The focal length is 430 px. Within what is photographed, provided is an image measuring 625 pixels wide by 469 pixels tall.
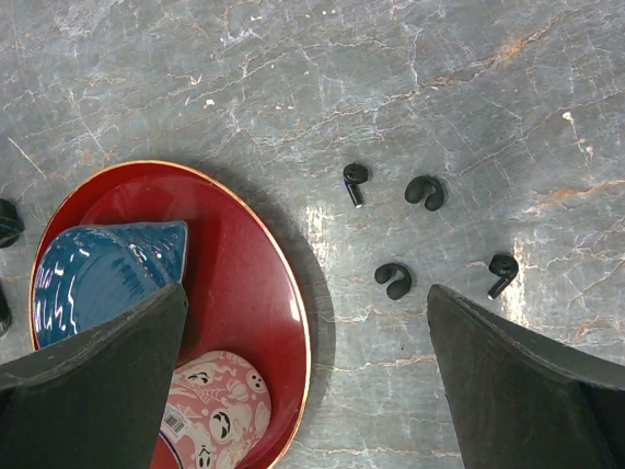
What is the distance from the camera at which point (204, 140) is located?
0.365m

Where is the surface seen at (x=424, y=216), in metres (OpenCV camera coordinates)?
(0.079, -0.013, 0.304)

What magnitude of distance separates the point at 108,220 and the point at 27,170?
0.126 metres

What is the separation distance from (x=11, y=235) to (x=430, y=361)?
43.5 centimetres

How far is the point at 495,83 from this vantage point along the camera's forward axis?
0.922 feet

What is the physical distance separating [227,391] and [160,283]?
112 millimetres

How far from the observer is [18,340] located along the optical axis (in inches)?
18.62

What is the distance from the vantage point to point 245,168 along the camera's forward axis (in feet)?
1.157

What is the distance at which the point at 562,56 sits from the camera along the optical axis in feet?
0.873

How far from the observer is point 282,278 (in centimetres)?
34.3

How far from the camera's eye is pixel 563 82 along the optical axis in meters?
0.267

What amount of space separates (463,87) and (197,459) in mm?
293

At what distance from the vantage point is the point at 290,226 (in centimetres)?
34.2

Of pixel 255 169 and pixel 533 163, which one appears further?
pixel 255 169

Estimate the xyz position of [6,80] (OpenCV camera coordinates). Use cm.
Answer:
(-32.4, -16.3, 44.7)

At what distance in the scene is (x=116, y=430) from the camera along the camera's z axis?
3.77 inches

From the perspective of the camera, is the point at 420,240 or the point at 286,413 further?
the point at 286,413

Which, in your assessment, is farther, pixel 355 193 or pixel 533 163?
pixel 355 193

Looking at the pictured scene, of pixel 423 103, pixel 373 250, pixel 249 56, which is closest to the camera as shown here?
pixel 423 103

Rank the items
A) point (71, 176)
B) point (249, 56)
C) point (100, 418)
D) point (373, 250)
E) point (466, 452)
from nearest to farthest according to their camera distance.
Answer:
point (100, 418) < point (466, 452) < point (373, 250) < point (249, 56) < point (71, 176)

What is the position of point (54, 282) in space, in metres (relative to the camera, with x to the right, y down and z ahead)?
(-0.239, 0.044, 0.391)

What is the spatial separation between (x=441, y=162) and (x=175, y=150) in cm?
22.6

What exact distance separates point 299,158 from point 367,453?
0.777 ft
